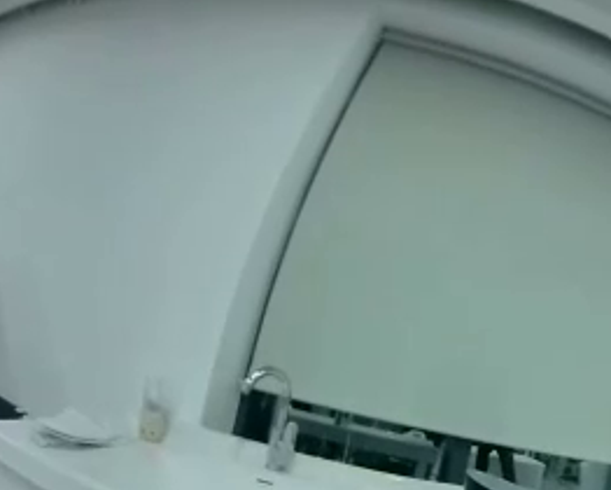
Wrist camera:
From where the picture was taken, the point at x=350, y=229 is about 49.0 in away.
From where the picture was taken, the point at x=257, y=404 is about 47.8 in away.
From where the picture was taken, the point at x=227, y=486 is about 25.8 in away.
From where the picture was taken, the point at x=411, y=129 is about 53.6 in away.
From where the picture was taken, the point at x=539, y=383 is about 34.8 in away.
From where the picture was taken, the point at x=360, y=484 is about 29.2 in away.
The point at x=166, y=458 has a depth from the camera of 29.7 in.
